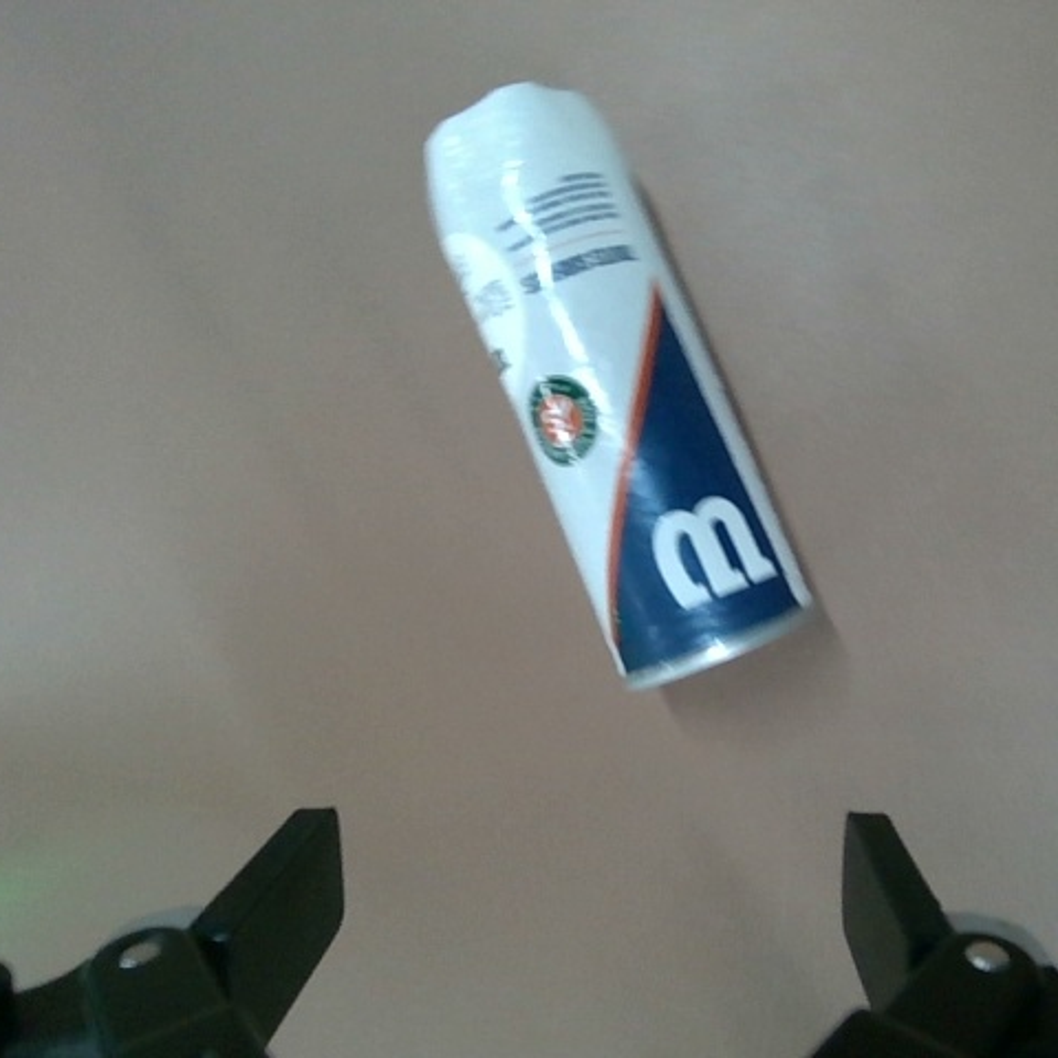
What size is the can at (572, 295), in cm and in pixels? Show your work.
True size: about 20.7 cm
Edge pixels: (488, 95), (726, 658)
Size in pixels = sqrt((726 - 488)^2 + (658 - 95)^2) = 611 px
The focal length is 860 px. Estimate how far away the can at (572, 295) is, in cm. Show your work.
Depth = focal length * true size / size in pixels = 860 * 20.7 / 611 = 29.1 cm
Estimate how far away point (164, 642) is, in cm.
42.6
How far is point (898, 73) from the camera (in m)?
0.32
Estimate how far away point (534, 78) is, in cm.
35.8
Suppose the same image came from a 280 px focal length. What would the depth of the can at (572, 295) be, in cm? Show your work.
Depth = focal length * true size / size in pixels = 280 * 20.7 / 611 = 9.5 cm
